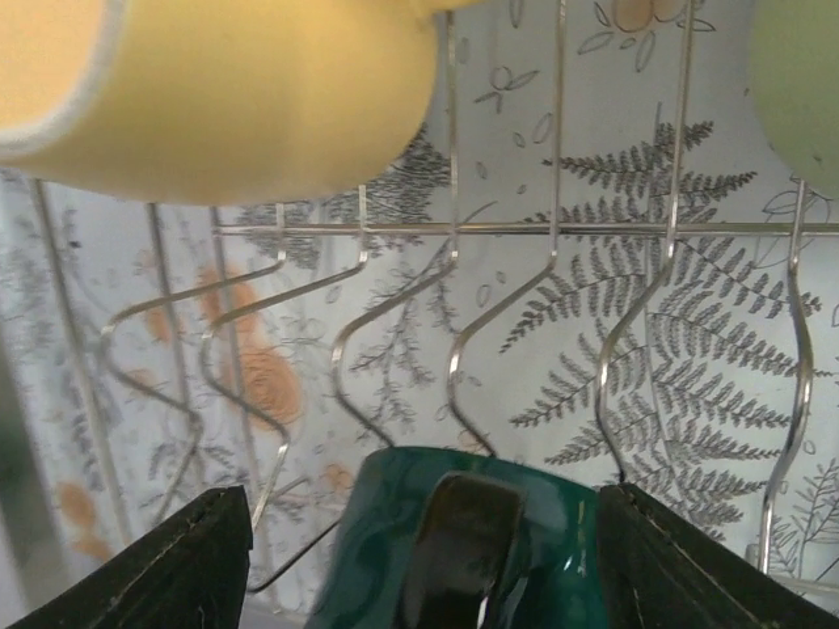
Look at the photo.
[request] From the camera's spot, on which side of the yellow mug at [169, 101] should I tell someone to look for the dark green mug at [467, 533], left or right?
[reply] Right.
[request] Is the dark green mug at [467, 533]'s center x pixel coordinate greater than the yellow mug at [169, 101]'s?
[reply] Yes.
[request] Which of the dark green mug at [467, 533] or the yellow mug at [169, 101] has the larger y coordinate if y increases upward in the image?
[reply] The yellow mug.
